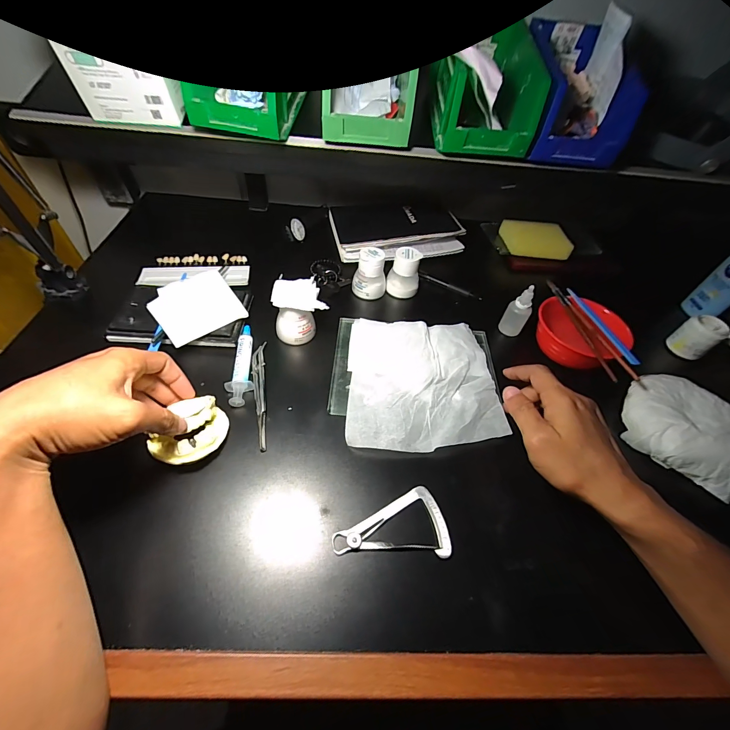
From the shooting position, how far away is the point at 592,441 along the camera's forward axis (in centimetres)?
28.5

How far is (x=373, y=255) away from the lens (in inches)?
18.47

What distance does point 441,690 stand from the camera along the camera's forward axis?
0.239 meters

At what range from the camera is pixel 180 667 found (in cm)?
23.5

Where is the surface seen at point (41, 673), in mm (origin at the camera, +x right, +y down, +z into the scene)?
(-178, 170, 185)

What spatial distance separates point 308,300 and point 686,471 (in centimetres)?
43.8

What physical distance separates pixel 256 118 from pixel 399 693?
1.723 ft

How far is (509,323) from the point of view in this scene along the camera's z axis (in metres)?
0.478

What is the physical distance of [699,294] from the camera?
0.531 m

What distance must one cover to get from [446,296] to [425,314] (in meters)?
0.042

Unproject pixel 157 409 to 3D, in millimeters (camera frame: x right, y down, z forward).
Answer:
(-162, 35, 263)

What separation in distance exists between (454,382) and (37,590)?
37.6cm

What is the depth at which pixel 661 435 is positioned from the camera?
35.4cm

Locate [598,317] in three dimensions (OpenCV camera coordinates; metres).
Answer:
(0.298, -0.061, 0.438)

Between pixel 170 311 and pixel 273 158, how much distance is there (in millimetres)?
433

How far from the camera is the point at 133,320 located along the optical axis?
41.0 centimetres

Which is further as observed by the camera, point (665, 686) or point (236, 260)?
point (236, 260)

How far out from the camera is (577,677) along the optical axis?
25.1 cm

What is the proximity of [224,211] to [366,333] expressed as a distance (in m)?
0.415

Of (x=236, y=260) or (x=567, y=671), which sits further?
(x=236, y=260)

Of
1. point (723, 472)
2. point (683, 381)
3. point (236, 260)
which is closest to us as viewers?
point (723, 472)

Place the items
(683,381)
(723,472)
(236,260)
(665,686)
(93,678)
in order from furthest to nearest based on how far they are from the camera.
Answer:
(236,260) > (683,381) > (723,472) > (665,686) > (93,678)

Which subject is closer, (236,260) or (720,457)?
(720,457)
